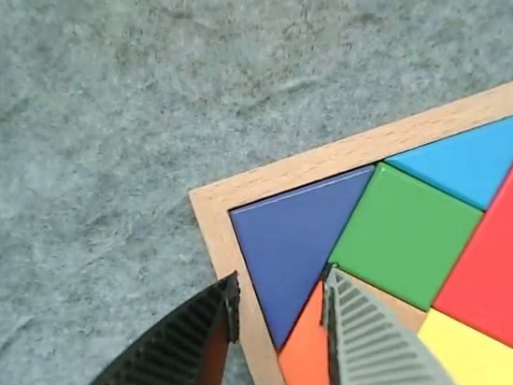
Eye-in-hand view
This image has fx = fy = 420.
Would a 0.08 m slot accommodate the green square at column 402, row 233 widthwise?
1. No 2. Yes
2. Yes

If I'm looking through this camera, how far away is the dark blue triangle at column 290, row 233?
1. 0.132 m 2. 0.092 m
1. 0.132 m

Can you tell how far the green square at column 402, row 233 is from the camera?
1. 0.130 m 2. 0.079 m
1. 0.130 m

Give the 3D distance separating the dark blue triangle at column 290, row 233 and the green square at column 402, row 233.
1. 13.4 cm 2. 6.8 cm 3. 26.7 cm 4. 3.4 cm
4. 3.4 cm

